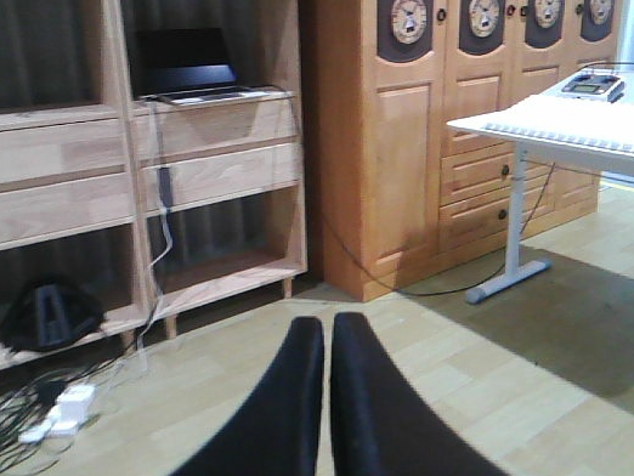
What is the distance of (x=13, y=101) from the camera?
1799mm

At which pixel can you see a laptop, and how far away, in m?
(190, 62), 1.923 m

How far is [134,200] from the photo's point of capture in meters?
1.74

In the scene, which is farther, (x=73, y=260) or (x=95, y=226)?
(x=73, y=260)

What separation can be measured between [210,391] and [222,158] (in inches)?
27.29

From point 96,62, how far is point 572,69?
77.17 inches

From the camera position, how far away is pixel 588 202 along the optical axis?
295.5 centimetres

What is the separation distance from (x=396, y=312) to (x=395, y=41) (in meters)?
0.92

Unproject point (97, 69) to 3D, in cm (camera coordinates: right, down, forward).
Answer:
(-63.7, -49.0, 174.5)

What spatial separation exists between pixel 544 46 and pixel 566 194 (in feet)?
2.44

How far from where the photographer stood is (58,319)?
1.73 metres

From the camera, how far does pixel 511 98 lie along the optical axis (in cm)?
237.1

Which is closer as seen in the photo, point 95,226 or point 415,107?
point 95,226

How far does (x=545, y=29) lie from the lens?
2.38 metres

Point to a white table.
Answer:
(584, 136)

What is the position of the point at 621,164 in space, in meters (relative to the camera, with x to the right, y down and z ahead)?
(0.851, -0.206, 1.670)

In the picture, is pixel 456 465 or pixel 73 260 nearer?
pixel 456 465

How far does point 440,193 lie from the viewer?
88.82 inches

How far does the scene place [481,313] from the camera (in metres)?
2.08
